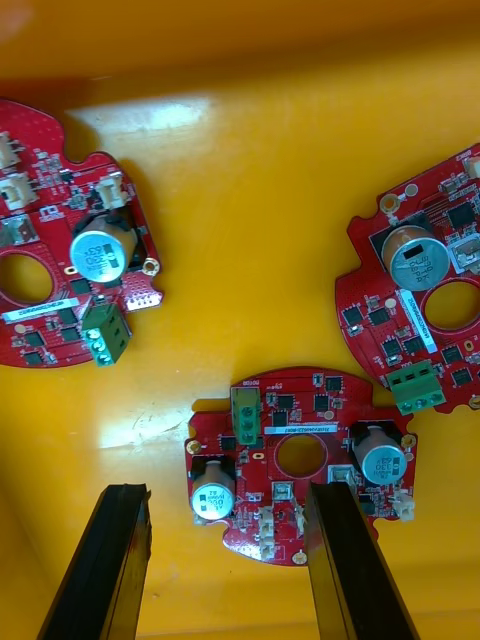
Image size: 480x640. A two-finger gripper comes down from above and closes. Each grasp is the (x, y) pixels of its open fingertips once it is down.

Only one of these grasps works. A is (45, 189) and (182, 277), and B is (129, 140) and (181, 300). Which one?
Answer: A

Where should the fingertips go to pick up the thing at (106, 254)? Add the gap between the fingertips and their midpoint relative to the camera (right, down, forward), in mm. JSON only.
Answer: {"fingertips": [[43, 237], [170, 214]], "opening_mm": 39, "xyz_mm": [-36, -25, 115]}

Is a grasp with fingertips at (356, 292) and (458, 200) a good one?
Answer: Yes

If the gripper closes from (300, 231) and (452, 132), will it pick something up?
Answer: No

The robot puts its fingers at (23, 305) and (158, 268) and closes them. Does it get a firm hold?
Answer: No

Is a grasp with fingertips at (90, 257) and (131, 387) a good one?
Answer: No

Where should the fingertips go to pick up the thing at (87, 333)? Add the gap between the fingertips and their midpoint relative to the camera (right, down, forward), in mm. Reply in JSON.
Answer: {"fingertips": [[67, 338], [152, 319]], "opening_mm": 31, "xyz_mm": [-41, 6, 134]}

